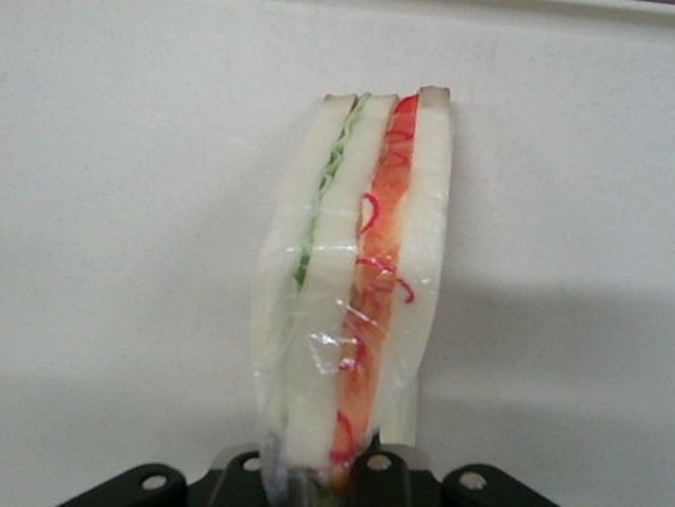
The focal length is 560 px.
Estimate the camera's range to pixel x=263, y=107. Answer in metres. ~0.212 m
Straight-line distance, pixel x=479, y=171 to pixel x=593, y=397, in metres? ~0.100 m
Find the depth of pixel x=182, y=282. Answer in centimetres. ~22.2 cm
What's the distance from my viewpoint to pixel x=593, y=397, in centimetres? ~21.4 cm
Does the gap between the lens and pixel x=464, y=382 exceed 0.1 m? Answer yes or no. Yes
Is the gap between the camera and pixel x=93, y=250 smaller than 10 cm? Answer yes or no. No
